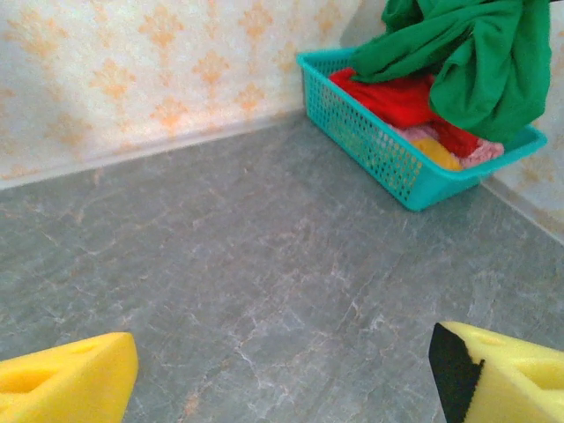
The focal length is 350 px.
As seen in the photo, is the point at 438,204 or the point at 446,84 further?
the point at 438,204

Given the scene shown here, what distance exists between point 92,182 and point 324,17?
1.477ft

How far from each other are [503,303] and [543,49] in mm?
298

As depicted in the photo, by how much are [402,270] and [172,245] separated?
0.285 metres

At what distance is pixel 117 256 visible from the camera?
0.389 metres

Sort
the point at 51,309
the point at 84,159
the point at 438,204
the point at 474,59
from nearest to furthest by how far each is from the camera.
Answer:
the point at 51,309, the point at 474,59, the point at 84,159, the point at 438,204

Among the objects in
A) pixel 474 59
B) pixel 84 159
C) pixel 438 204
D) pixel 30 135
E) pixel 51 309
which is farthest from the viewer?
pixel 438 204

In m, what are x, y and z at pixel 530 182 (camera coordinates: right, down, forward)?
(0.442, -0.052, 0.601)

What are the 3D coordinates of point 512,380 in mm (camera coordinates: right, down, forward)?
(43, 31, 63)

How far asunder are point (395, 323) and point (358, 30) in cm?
52.6

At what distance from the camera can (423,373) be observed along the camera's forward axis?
34.9 centimetres

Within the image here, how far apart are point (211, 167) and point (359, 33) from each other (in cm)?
38.6

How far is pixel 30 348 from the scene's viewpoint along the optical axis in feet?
1.016

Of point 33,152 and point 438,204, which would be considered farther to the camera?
point 438,204

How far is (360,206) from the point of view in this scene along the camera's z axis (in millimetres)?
507

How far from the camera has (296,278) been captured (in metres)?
0.405

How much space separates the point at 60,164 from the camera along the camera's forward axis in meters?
0.483

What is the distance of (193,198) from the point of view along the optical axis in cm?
46.8

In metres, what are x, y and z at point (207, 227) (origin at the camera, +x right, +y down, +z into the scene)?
(-0.088, 0.019, 0.437)

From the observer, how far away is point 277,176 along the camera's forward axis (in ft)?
1.722

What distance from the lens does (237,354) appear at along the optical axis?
0.334 meters

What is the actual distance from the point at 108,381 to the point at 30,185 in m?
0.459

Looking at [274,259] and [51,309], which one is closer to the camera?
[51,309]
